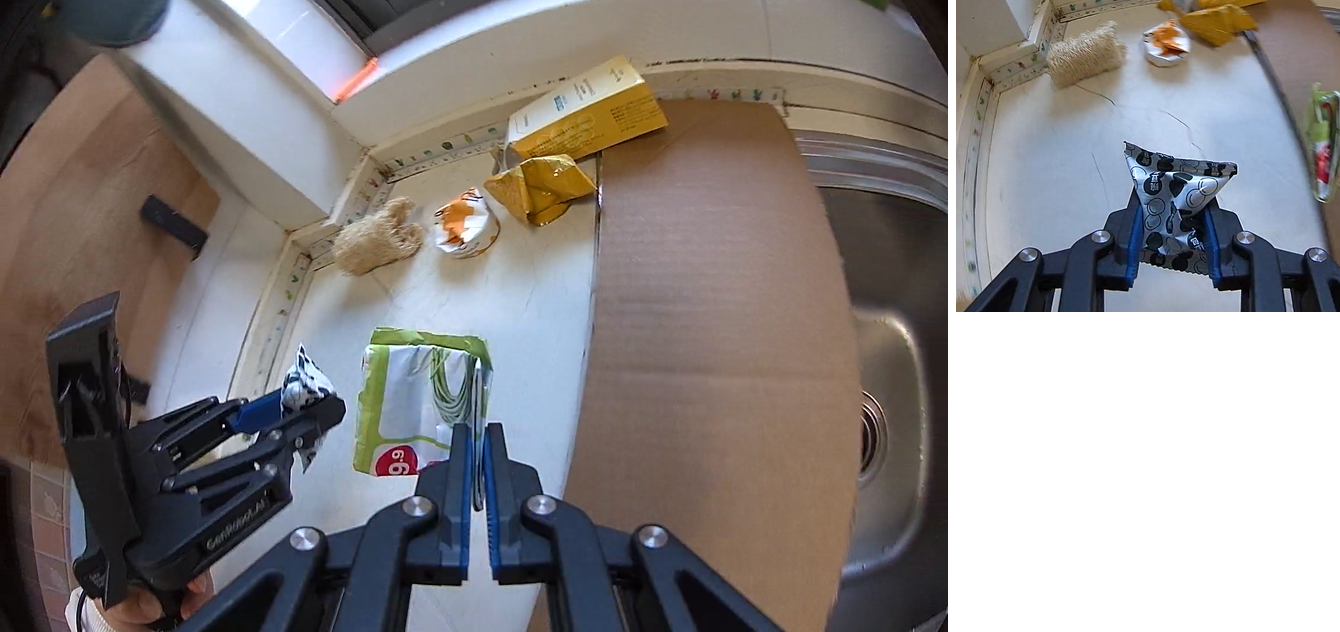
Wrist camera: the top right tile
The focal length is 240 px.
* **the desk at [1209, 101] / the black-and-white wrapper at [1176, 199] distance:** 15 centimeters
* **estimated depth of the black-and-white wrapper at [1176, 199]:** 10 centimeters
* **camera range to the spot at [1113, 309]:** 17 centimeters
